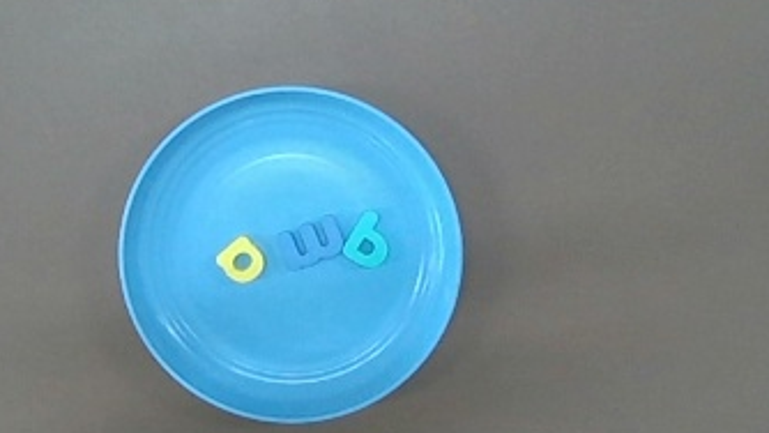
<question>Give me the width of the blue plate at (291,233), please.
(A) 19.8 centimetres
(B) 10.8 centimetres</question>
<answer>A</answer>
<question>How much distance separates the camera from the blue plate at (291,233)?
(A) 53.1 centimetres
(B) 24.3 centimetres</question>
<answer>A</answer>
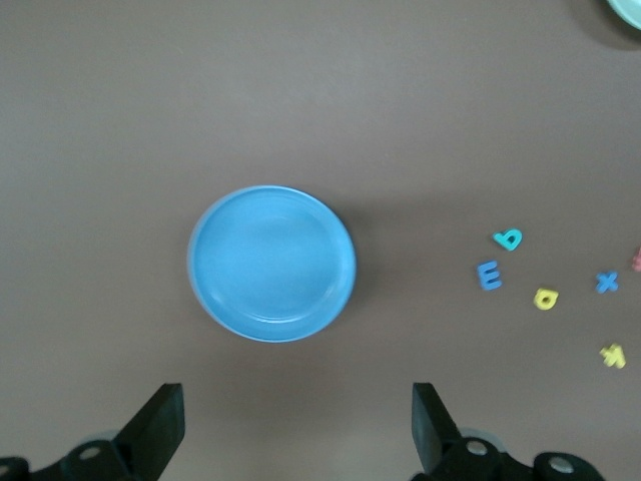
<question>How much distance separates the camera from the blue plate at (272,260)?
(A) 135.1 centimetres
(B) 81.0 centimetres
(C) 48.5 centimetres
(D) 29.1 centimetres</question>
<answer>C</answer>
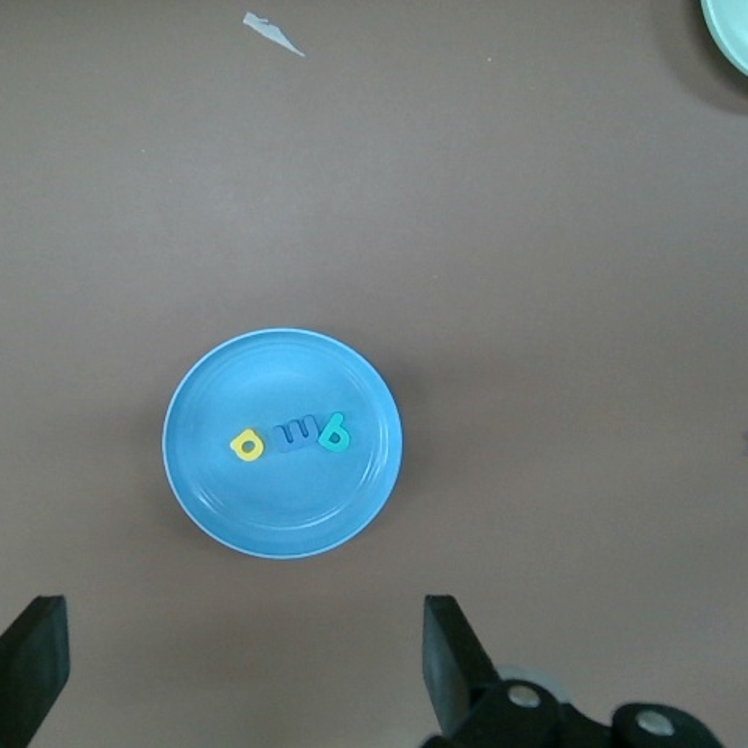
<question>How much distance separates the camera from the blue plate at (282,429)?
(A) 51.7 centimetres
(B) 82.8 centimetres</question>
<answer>A</answer>
